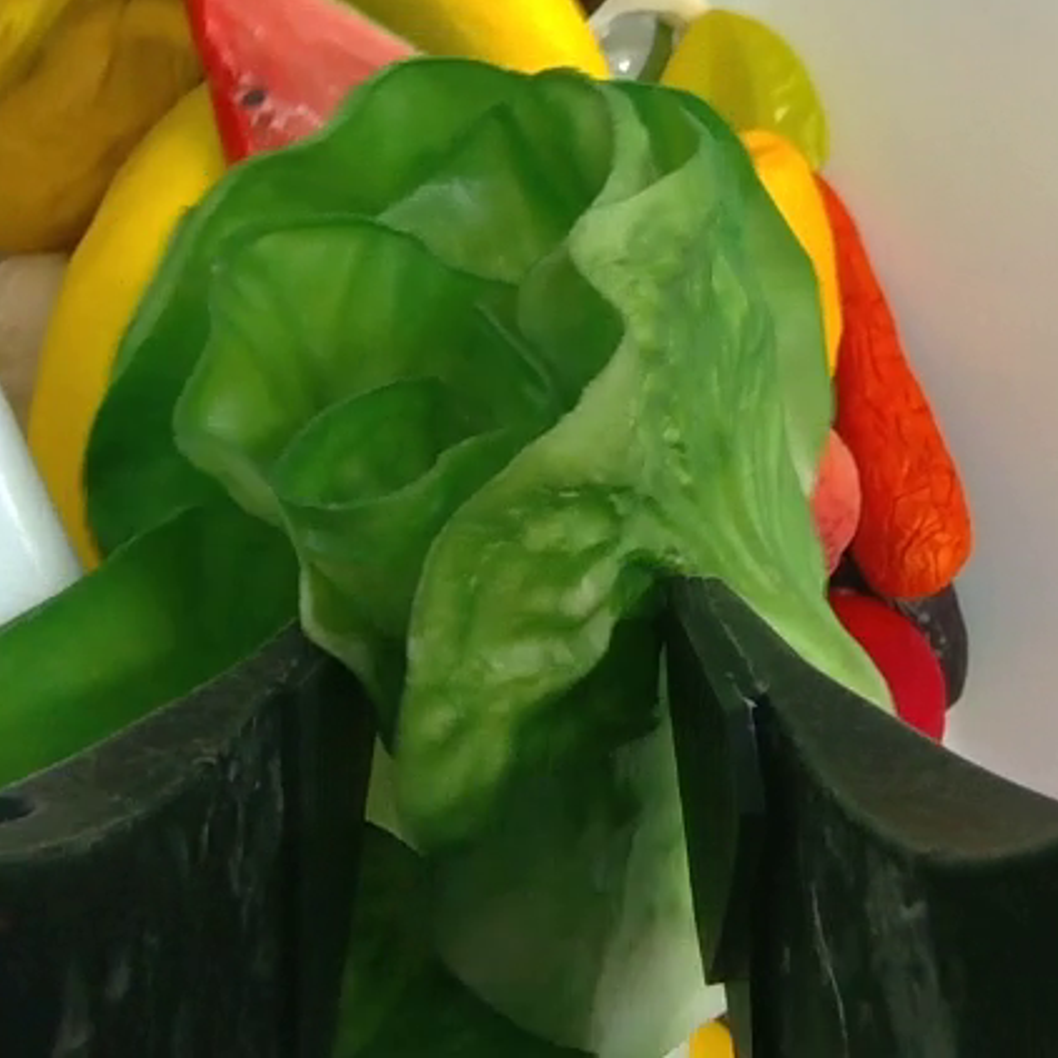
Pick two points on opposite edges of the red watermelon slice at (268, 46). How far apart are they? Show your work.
Real size ≈ 3.4 cm
Opposite edges: (203, 64), (368, 20)
Apparent size = sqrt((368 - 203)^2 + (64 - 20)^2) = 171 px
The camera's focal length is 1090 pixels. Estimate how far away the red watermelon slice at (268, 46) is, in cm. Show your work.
Depth = focal length * real size / apparent size = 1090 * 3.4 / 171 = 21.7 cm
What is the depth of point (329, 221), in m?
0.126
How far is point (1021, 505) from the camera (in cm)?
36.1
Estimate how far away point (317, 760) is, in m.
0.109
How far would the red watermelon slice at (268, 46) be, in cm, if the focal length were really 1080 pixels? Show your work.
Depth = focal length * real size / apparent size = 1080 * 3.4 / 171 = 21.5 cm
